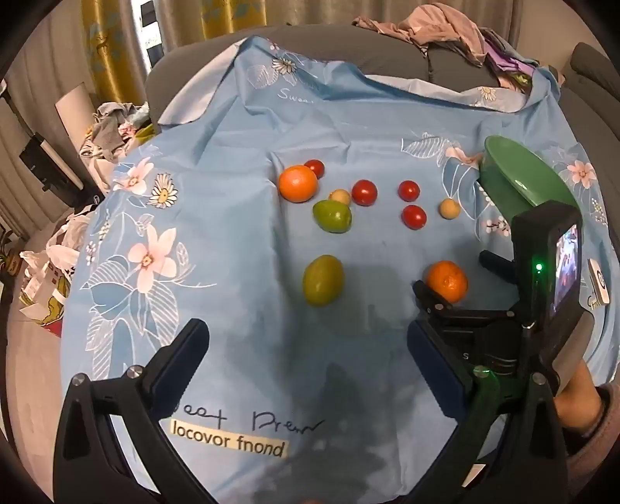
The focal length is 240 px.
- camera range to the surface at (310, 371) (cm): 17.0
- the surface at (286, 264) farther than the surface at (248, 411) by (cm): 6.8
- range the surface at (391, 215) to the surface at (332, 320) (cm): 14.5
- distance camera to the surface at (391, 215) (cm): 26.7
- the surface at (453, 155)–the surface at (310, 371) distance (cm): 34.9
